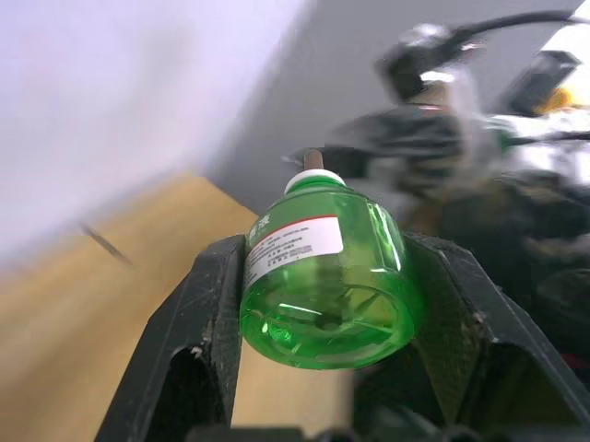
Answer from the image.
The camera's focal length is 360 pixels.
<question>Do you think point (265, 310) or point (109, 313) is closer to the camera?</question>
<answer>point (265, 310)</answer>
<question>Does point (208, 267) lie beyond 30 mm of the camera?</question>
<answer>yes</answer>
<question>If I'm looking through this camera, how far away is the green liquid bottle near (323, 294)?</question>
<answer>73 mm</answer>
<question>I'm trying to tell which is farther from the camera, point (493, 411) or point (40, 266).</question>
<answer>point (40, 266)</answer>
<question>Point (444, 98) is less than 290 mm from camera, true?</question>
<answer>yes</answer>
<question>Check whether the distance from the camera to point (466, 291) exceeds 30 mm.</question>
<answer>yes</answer>
